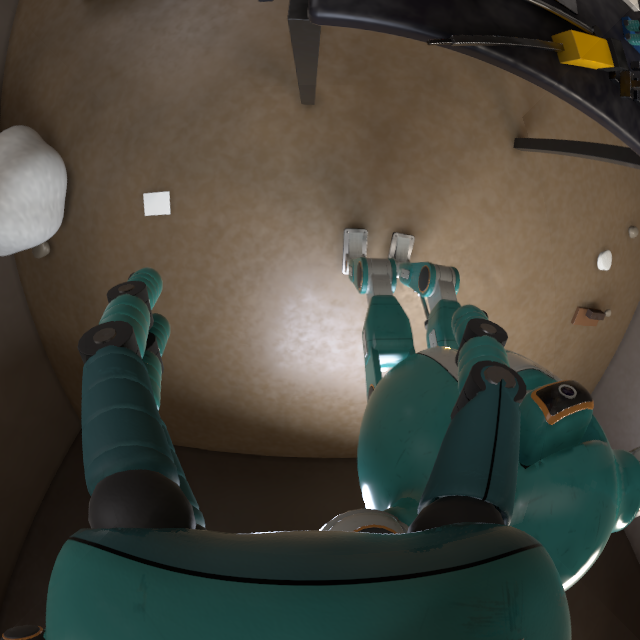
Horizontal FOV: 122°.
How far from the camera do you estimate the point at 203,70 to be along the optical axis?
81.6 cm

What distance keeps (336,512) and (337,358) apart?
0.997 meters

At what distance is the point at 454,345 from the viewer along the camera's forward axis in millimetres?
675

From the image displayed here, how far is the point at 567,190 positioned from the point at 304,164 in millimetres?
1321

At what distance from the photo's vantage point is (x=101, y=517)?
0.029 m

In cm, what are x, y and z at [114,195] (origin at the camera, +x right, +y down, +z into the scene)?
(-91.8, -55.6, 103.9)

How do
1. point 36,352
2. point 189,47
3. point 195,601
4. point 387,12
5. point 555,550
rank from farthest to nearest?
1. point 36,352
2. point 189,47
3. point 387,12
4. point 555,550
5. point 195,601

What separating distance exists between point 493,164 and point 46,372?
2895 mm

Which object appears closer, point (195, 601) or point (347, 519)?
point (195, 601)

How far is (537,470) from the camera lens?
21.5 cm

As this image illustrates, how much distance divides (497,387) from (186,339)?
1.542m

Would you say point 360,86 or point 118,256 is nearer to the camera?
point 360,86

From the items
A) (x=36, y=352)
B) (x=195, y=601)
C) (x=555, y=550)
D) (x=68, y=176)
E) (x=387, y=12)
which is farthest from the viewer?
(x=36, y=352)

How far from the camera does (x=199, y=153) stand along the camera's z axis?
994mm

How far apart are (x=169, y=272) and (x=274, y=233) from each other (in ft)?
1.723

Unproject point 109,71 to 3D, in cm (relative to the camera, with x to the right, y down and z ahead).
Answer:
(-90.9, -107.3, 73.9)

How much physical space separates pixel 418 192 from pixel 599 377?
7.783 ft

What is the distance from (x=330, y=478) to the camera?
181.0 cm

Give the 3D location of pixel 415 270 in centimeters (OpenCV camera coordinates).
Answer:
(30.5, -15.8, 91.6)

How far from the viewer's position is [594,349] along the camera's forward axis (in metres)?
1.598

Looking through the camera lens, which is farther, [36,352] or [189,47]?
[36,352]

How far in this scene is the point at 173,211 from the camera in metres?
1.106

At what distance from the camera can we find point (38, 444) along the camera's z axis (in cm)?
127.2
